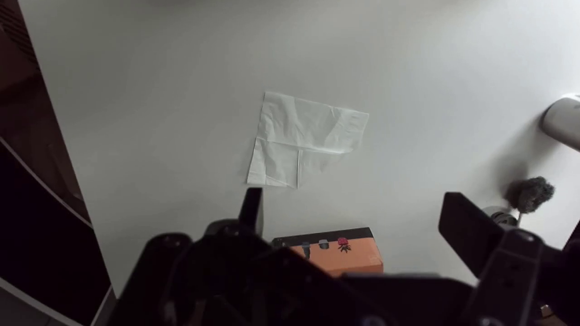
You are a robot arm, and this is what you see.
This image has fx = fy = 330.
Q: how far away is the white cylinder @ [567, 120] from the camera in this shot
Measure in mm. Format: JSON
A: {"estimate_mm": 652}
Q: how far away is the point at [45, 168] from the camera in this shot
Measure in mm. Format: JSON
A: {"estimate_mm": 1135}
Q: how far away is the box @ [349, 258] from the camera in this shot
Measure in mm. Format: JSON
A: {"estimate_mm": 733}
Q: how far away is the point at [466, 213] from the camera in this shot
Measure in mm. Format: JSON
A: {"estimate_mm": 139}
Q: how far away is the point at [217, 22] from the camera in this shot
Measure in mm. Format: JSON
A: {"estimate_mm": 573}
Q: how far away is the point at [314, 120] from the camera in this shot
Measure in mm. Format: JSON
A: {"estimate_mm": 671}
